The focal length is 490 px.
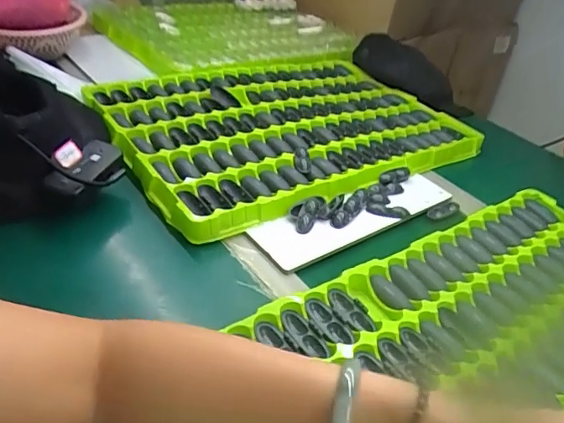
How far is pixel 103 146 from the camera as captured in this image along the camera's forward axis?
0.632 m

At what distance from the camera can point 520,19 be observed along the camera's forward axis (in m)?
1.497

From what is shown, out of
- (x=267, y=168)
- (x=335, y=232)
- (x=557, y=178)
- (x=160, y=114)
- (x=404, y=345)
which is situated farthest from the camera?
(x=557, y=178)

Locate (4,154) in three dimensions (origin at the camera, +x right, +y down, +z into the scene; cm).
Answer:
(-31.4, -6.4, 55.6)

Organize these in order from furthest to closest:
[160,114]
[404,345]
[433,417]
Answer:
[160,114] → [404,345] → [433,417]

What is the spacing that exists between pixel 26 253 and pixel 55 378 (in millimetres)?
335

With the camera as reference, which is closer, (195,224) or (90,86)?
(195,224)

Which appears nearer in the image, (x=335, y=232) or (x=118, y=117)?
(x=335, y=232)

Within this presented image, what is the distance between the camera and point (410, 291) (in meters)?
0.579

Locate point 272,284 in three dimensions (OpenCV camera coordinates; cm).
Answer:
(-1.1, 8.4, 56.0)

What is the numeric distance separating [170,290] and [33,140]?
0.772ft

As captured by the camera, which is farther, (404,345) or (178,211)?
(178,211)

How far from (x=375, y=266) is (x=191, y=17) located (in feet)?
3.280

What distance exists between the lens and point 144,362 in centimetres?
30.8

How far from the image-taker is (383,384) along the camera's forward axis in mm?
291

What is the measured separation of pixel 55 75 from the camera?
810 millimetres

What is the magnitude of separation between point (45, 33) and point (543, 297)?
37.32 inches

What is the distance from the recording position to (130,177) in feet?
2.190

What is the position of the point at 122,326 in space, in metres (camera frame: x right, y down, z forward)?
(-0.102, 0.073, 0.315)

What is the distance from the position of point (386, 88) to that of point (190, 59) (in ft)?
1.364

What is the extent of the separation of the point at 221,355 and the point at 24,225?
1.259 feet

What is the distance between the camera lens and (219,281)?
0.569 meters

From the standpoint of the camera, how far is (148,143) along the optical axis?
70.9 centimetres
